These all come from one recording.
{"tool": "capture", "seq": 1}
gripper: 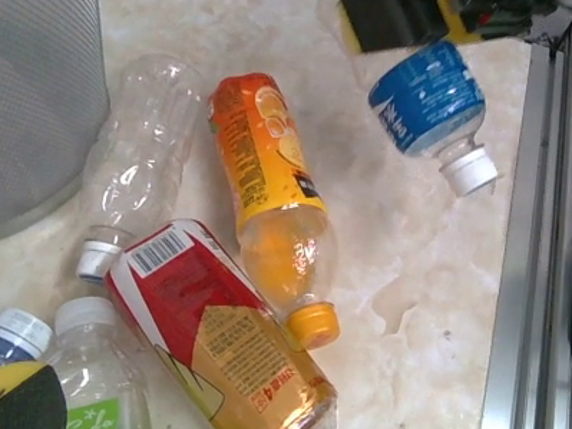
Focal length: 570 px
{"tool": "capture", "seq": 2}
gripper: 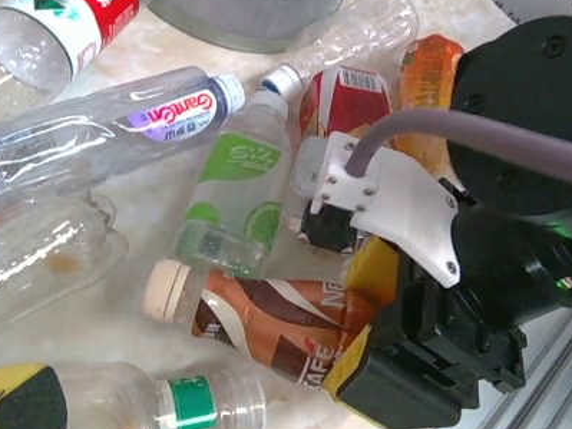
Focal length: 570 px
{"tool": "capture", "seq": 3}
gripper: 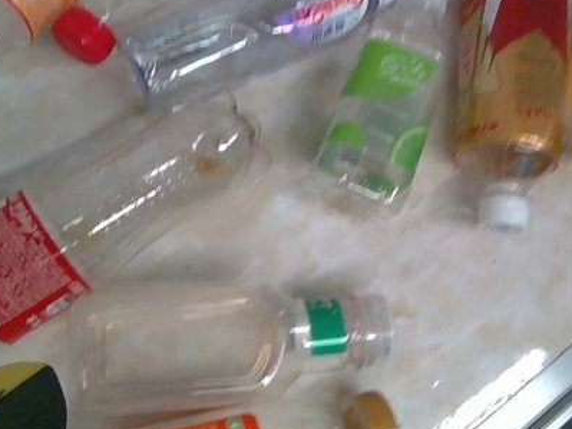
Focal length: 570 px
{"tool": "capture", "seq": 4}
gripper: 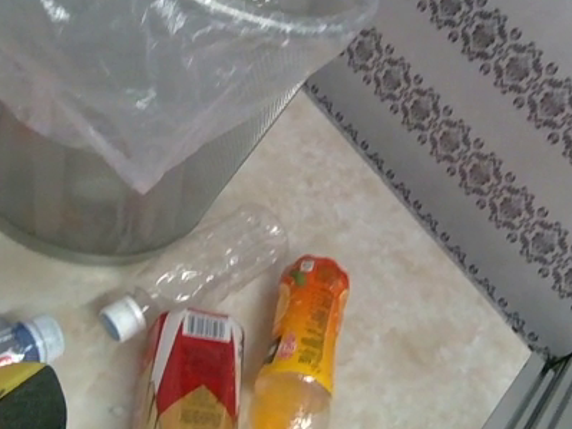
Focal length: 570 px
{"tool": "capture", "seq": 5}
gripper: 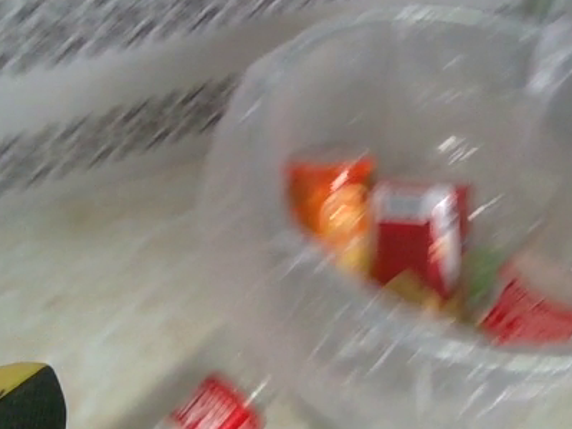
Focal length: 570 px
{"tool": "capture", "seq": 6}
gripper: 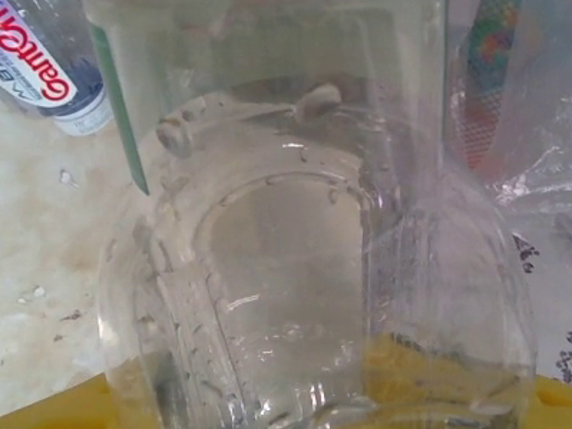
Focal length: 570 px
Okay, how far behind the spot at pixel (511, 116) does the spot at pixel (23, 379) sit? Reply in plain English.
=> The distance from the camera to the spot at pixel (23, 379) exceeds that to the spot at pixel (511, 116) by 15.4 centimetres.
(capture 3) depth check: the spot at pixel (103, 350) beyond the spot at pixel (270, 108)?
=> No
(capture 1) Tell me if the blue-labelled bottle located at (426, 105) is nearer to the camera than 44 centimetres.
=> Yes
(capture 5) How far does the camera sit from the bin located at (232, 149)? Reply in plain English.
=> The depth of the bin located at (232, 149) is 29.7 centimetres.
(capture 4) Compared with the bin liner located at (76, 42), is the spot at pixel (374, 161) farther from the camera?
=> Yes
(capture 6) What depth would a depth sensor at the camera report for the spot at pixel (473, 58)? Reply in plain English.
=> From the lens, the spot at pixel (473, 58) is about 23.4 centimetres away.
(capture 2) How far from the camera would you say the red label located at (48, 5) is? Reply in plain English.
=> Judging by eye, the red label located at (48, 5) is 37.2 centimetres from the camera.
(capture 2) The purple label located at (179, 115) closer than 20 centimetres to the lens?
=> No
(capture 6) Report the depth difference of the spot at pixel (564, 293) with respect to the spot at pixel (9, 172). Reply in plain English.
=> Relative to the camera, the spot at pixel (564, 293) is deeper than the spot at pixel (9, 172) by 36.8 centimetres.
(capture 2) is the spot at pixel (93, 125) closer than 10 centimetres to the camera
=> No
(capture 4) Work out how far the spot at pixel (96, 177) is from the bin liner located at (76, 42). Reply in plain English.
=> The 3D distance between the spot at pixel (96, 177) and the bin liner located at (76, 42) comes to 14.6 centimetres.
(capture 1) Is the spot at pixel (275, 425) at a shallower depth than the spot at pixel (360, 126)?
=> Yes
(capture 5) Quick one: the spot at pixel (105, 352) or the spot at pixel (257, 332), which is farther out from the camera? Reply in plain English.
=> Comparing the spot at pixel (257, 332) with the spot at pixel (105, 352), the object at greater depth is the spot at pixel (105, 352).
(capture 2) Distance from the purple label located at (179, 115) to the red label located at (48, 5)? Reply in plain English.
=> In the real scene, the red label located at (48, 5) and the purple label located at (179, 115) are separated by 11.0 centimetres, point to point.
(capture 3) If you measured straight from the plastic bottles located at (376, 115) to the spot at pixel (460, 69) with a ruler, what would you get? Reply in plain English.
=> The estimated distance from the spot at pixel (460, 69) to the plastic bottles located at (376, 115) is 9.4 centimetres.
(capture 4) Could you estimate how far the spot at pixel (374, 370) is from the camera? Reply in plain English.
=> The image puts the spot at pixel (374, 370) at a depth of 54.5 centimetres.
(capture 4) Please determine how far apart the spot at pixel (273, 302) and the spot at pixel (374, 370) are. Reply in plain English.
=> A straight line from the spot at pixel (273, 302) to the spot at pixel (374, 370) would be 11.9 centimetres long.
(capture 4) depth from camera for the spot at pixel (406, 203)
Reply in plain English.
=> The distance from the camera to the spot at pixel (406, 203) is 81.6 centimetres.
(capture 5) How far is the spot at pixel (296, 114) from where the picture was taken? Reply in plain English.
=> The image puts the spot at pixel (296, 114) at a depth of 37.7 centimetres.
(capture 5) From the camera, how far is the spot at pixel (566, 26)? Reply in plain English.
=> In camera coordinates, the spot at pixel (566, 26) has a depth of 36.9 centimetres.
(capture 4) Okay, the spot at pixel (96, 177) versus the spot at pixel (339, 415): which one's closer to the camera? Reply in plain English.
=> In the depth comparison of the spot at pixel (96, 177) and the spot at pixel (339, 415), the closer one is the spot at pixel (96, 177).
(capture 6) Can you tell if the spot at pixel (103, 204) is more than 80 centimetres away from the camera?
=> No
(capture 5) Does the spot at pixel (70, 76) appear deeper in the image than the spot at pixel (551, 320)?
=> Yes
